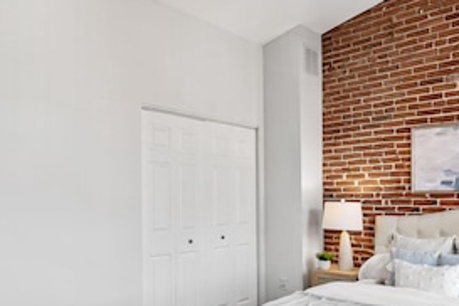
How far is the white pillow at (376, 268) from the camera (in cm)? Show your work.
Edges: (358, 269), (391, 269)
Physical span ≈ 26.6 cm
Span in the image = 391 − 358 = 33 px
Focal length ≈ 470 px
Distance from the camera = focal length × physical span ÷ span in the image = 470 × 26.6 ÷ 33 = 378.8 cm
